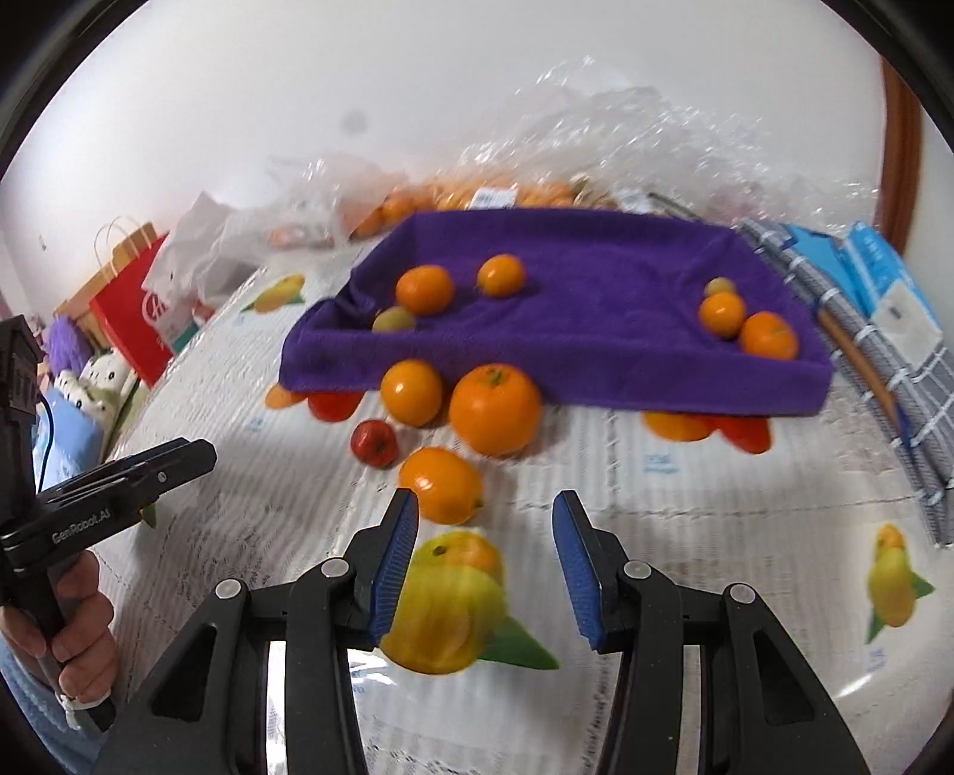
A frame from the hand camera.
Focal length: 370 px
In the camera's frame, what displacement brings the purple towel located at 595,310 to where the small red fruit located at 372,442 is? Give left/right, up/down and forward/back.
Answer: Left 131 millimetres, down 83 millimetres, back 69 millimetres
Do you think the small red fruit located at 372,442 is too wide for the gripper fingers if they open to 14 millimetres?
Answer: Yes
